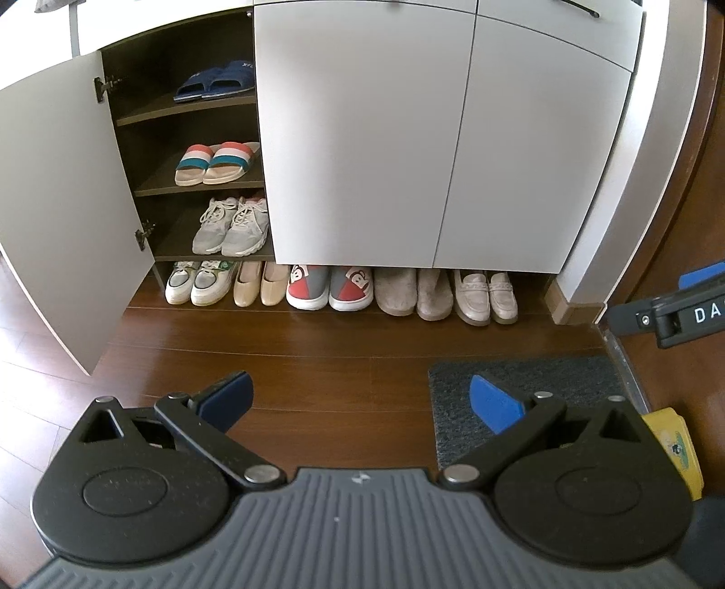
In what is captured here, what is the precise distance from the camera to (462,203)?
0.723 metres

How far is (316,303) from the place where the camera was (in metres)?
0.870

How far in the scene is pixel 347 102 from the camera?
0.555 metres

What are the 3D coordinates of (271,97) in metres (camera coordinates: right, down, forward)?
(-0.174, -0.386, 0.537)

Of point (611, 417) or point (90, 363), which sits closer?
point (611, 417)

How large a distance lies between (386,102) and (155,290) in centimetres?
86.0

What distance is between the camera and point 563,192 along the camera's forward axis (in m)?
0.687

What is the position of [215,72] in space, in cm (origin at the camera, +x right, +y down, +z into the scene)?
(-33.9, -52.2, 58.5)

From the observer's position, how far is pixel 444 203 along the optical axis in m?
0.722

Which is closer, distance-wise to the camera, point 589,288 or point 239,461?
point 239,461

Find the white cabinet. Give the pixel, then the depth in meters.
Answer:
(363, 136), 0.607 meters

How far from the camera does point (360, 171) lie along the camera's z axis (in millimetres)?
664

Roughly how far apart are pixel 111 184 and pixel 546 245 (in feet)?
3.624

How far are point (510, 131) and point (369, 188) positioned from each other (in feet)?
1.080

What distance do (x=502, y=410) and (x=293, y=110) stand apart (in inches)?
24.87

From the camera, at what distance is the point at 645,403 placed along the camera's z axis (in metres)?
0.659

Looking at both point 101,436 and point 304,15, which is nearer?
point 101,436

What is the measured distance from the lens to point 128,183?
2.154 feet
